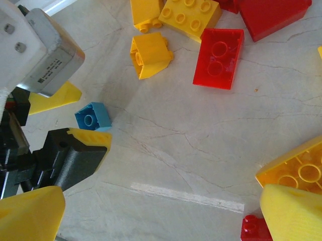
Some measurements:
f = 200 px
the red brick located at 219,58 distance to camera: 16.2 cm
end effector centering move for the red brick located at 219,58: Right 4.8 cm, up 4.8 cm
